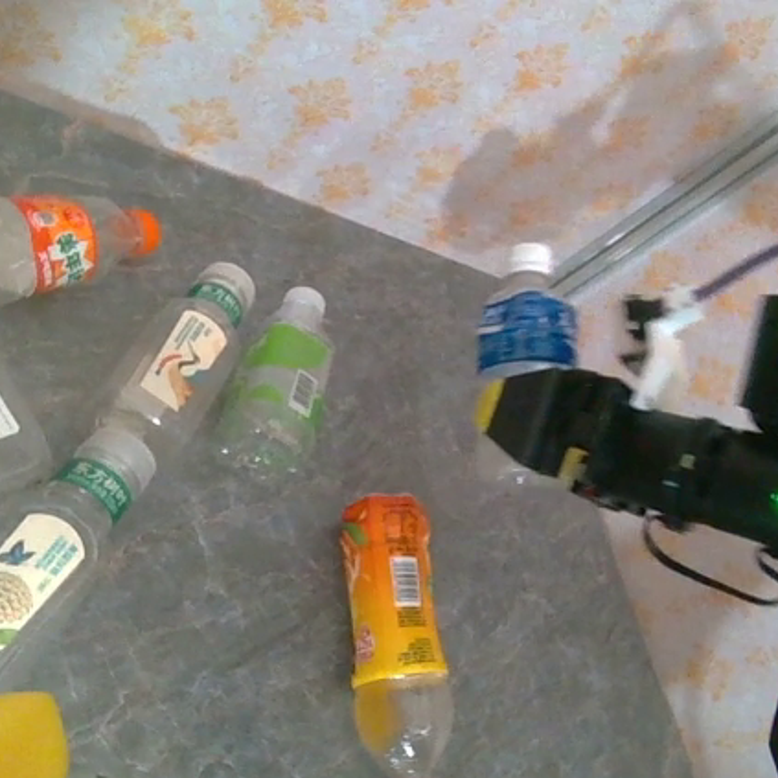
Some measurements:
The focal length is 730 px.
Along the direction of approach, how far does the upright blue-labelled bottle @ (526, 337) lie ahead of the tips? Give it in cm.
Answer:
Approximately 37.2 cm.
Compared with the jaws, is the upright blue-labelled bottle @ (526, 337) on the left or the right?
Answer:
Pretty sure it's right.
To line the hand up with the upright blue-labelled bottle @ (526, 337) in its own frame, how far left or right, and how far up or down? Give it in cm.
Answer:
Move 6.9 cm to the right and 6.7 cm down.
